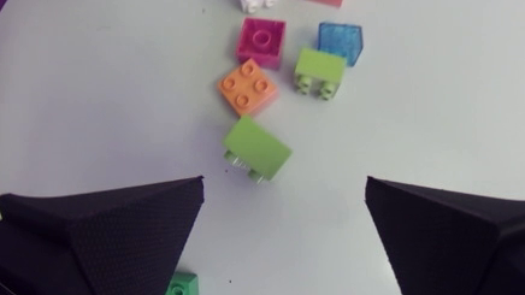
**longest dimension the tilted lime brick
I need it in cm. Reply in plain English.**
The physical length of the tilted lime brick comes to roughly 3 centimetres.

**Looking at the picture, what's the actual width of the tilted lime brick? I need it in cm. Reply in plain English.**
Measured across, the tilted lime brick comes to 2 centimetres.

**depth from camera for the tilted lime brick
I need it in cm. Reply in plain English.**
The z-distance from the camera to the tilted lime brick is 13 centimetres.

